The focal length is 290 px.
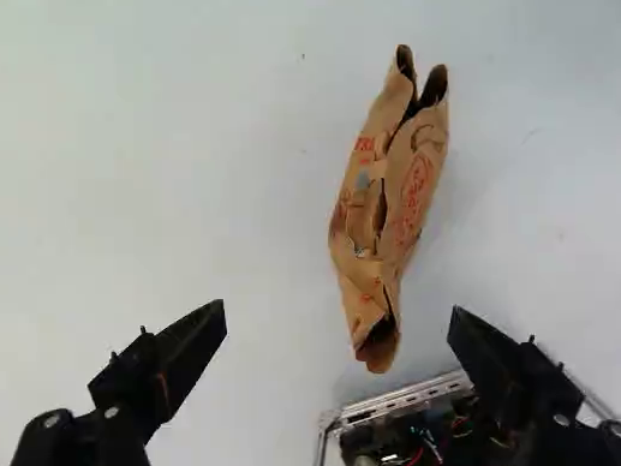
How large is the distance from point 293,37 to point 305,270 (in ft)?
1.66

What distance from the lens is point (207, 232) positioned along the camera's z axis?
0.73m

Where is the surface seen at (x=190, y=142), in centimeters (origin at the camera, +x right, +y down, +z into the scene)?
(-27.3, -20.7, 69.6)

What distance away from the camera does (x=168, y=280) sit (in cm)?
76.7

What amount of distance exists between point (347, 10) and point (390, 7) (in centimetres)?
8.7

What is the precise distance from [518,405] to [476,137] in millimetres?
616

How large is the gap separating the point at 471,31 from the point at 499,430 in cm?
81.6

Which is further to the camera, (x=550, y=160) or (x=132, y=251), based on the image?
(x=132, y=251)

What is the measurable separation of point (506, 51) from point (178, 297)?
3.059 feet

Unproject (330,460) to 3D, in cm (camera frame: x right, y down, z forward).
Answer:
(5.7, 64.6, 77.3)

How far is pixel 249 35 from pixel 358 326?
63.0cm

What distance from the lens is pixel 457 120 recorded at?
23.21 inches

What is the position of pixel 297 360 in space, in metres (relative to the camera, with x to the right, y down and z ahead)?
(-0.034, 0.336, 0.742)

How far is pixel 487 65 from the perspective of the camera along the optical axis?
564 millimetres

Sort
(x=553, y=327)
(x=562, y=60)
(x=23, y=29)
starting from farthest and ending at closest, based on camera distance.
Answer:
(x=23, y=29) > (x=553, y=327) > (x=562, y=60)

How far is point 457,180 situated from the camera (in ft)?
1.99

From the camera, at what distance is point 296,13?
61.2cm

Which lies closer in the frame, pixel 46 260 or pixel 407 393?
pixel 407 393

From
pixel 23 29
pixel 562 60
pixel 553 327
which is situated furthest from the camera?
pixel 23 29

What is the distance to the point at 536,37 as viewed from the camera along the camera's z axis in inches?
21.28

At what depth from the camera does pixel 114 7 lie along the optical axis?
674 mm

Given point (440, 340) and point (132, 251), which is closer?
point (440, 340)

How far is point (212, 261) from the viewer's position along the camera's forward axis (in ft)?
2.42
